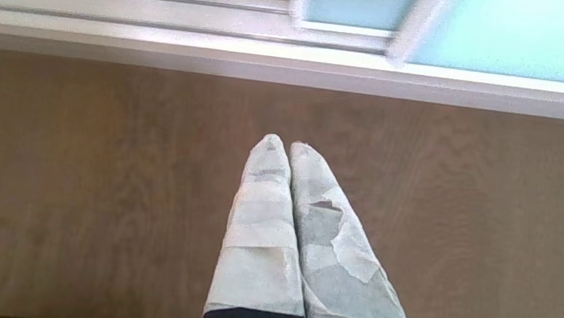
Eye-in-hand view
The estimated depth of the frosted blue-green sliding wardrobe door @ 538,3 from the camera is 0.46 meters.
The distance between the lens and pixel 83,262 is 0.62 meters.
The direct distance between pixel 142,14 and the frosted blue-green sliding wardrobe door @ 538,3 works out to 0.46 meters.
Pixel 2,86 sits 0.67 meters from the camera.
